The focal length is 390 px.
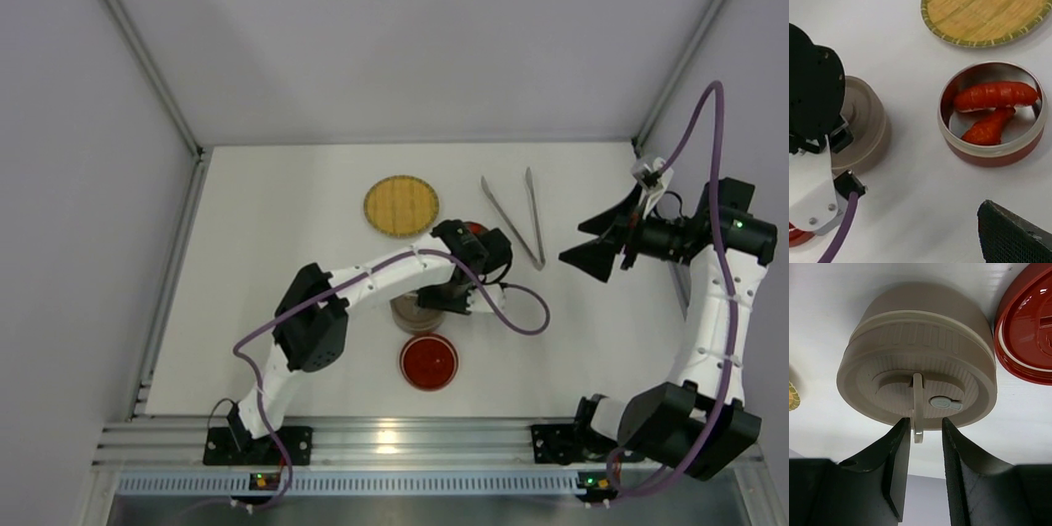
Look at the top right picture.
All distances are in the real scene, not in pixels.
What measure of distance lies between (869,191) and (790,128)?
259 millimetres

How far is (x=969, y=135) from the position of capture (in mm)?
445

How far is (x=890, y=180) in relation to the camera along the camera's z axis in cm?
47.3

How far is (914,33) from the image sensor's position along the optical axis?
578 millimetres

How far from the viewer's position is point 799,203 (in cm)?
28.1

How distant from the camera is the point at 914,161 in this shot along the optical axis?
1.574 ft

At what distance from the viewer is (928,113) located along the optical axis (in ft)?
1.671

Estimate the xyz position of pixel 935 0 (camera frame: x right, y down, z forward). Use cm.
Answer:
(2.0, -18.7, 58.0)

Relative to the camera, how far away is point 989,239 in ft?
0.458

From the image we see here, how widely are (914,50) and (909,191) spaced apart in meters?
0.211

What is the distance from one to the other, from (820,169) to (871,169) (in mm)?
199

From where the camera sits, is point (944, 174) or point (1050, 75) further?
point (1050, 75)

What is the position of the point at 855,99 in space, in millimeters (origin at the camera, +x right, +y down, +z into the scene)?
(-79, -39, 465)

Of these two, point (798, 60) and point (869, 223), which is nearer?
point (798, 60)

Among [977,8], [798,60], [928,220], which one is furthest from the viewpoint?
[977,8]

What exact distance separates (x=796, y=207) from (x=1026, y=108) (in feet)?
0.981

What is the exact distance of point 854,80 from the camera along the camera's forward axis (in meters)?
0.471

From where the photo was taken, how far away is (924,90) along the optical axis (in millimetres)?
527

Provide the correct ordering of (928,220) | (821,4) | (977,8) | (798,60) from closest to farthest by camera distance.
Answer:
(798,60) → (928,220) → (977,8) → (821,4)

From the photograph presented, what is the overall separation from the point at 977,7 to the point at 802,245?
39.6 centimetres

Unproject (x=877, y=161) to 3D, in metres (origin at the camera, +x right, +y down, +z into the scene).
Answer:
(-0.055, 0.038, 0.486)

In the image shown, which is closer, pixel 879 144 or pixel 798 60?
pixel 798 60

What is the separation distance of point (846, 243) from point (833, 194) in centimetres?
18.0
